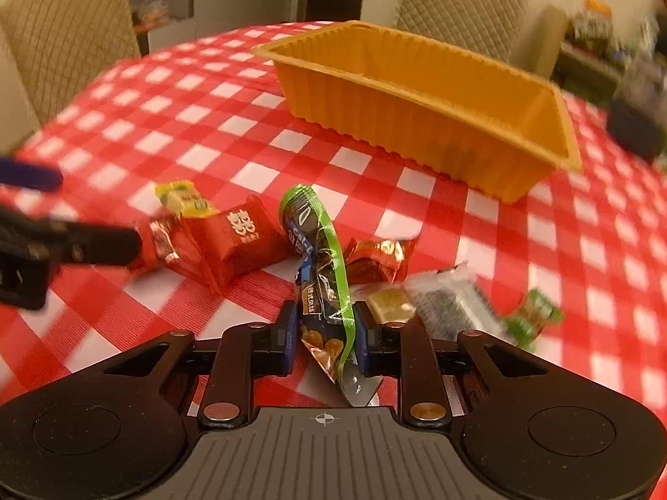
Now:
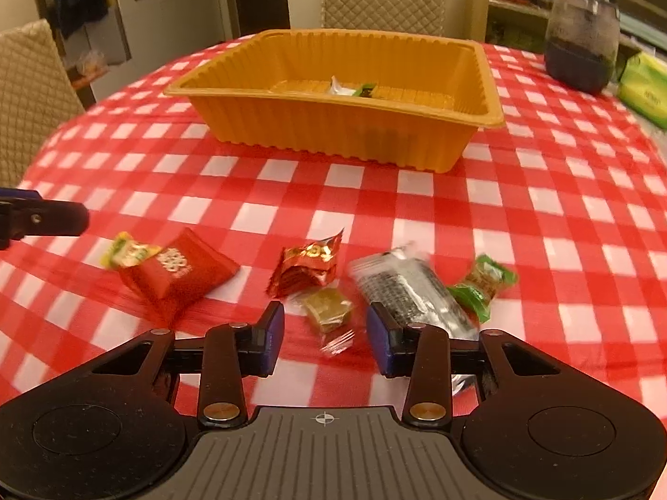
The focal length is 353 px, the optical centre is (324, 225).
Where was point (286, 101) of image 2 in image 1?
[380, 94]
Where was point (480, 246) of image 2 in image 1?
[534, 281]
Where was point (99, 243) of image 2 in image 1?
[149, 187]
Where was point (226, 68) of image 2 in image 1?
[313, 45]
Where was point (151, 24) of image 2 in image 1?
out of view
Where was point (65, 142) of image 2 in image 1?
[123, 78]
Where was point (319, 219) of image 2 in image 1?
[388, 219]
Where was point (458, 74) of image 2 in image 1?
[532, 112]
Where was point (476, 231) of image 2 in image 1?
[531, 266]
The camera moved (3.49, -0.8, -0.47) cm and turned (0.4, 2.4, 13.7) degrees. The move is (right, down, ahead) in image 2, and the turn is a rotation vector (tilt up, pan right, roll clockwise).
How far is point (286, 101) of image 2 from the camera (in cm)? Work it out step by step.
In image 1: (380, 94)
Lens distortion: too large to triangulate
Estimated depth: about 24.8 cm
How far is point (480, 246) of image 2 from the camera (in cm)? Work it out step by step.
In image 1: (534, 281)
Lens distortion: too large to triangulate
Estimated depth: about 21.7 cm
